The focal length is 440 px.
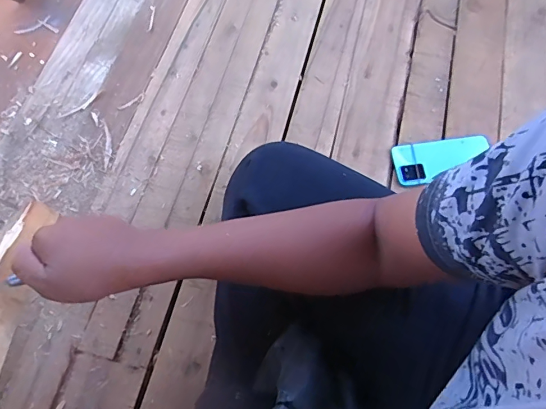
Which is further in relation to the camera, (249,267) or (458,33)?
(458,33)

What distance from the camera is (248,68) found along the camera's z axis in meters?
0.82

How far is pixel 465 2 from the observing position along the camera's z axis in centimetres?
88.1

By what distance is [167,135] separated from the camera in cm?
76.6

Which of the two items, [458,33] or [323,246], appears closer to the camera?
[323,246]

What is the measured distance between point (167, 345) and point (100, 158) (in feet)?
1.08

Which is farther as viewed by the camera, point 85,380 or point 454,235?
point 85,380

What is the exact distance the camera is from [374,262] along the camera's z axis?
1.407 ft

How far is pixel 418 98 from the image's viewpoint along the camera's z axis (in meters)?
0.80

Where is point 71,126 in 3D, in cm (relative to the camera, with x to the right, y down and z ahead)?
(-35.0, -13.5, 76.7)

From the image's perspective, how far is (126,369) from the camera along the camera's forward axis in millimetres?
608

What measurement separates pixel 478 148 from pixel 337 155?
0.761 ft

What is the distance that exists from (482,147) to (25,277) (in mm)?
682

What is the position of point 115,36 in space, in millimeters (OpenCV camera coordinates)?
(-304, -326, 855)

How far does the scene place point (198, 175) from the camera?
2.398ft

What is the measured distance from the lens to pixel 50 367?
603 millimetres

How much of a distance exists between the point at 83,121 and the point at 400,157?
1.796 ft

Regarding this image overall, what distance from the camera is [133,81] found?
802mm

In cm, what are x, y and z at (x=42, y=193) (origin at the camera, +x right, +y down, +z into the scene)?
(-37.2, -1.8, 71.1)

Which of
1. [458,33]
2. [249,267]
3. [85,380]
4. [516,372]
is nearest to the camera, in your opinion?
[516,372]

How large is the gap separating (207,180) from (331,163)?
23.2cm

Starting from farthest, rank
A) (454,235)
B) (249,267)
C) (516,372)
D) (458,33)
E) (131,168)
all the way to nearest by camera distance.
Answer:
1. (458,33)
2. (131,168)
3. (249,267)
4. (454,235)
5. (516,372)

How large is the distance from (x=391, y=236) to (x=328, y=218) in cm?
6.2
